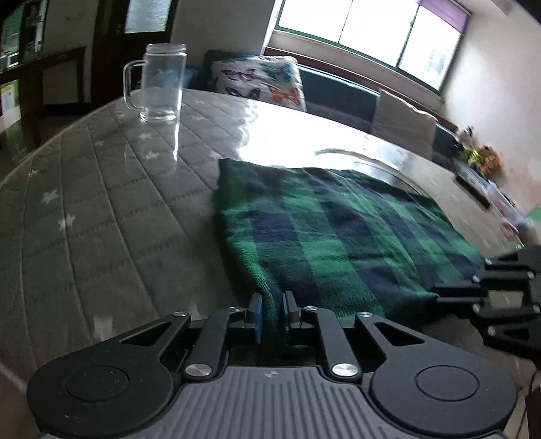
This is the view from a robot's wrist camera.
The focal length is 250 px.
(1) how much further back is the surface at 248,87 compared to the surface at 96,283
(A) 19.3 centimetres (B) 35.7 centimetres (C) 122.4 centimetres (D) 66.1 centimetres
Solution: (C)
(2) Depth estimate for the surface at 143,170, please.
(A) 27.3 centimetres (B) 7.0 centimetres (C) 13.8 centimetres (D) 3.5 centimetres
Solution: (A)
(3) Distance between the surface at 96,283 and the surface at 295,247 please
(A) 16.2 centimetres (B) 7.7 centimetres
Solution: (A)
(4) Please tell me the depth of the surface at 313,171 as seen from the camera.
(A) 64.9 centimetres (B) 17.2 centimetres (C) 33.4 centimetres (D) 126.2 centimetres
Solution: (C)
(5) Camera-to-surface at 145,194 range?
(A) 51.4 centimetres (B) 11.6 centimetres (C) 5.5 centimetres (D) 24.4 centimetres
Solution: (D)
